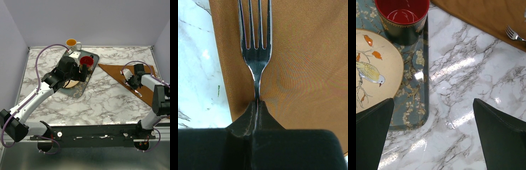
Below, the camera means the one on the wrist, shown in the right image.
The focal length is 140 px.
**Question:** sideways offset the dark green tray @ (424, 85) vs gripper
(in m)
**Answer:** 0.031 metres to the left

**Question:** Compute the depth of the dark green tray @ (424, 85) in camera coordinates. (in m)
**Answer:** Approx. 0.379 metres

